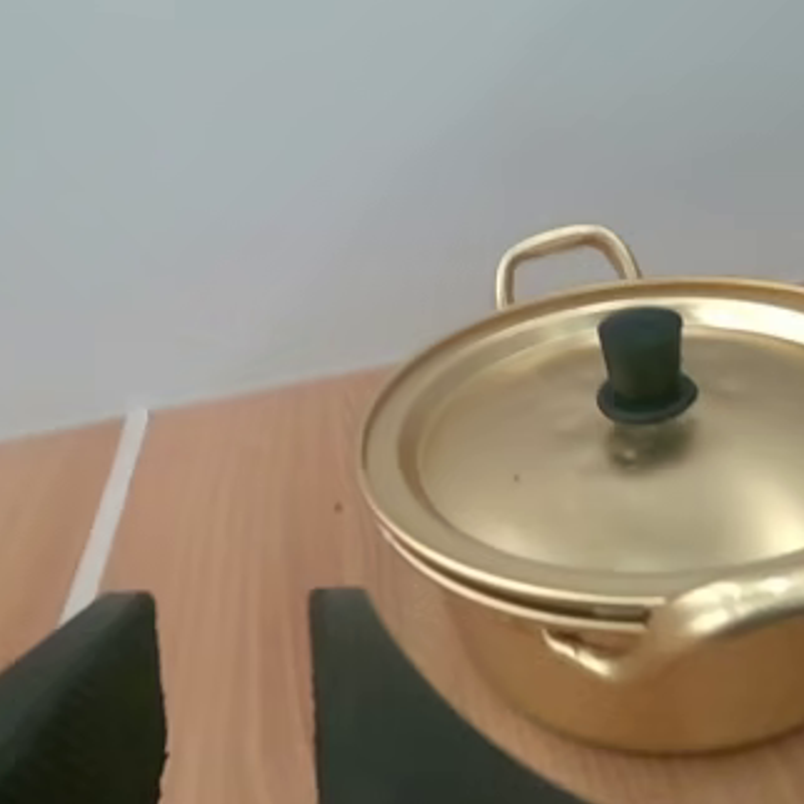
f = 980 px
the lid knob span across: 2 centimeters.
the lid knob maximum length: 3 centimeters.
depth at the lid knob: 27 centimeters.
